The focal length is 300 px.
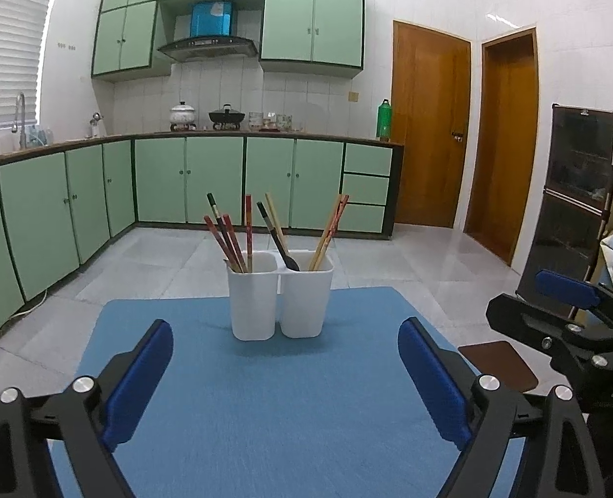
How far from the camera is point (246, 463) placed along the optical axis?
253 mm

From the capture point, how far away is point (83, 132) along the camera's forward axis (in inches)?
74.55

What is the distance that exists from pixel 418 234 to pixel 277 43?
6.599ft

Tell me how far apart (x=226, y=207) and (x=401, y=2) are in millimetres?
2548

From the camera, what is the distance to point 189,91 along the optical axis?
2311mm

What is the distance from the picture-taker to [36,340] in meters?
0.855

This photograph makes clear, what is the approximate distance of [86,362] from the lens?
0.328 meters

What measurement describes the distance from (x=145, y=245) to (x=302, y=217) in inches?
47.16

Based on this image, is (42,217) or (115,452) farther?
(42,217)

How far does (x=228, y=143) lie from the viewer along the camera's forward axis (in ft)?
6.680

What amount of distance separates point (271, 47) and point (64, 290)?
2133 mm

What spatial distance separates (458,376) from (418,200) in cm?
297.3

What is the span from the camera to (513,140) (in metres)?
2.075

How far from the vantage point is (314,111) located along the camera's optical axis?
2453mm

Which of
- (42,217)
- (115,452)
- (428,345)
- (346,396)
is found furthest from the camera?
(42,217)

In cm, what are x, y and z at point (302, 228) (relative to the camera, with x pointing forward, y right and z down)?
(232.6, -3.0, -15.7)

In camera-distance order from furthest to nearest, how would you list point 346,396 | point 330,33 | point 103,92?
point 103,92
point 330,33
point 346,396

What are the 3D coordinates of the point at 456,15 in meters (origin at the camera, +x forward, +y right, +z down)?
(2.039, 1.573, -2.293)

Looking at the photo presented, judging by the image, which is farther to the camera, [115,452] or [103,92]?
[103,92]

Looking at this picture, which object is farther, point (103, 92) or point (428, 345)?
point (103, 92)

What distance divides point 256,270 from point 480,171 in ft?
9.410

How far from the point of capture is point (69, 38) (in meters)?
1.336

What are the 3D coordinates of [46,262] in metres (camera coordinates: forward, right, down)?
(1.116, -1.335, 0.089)
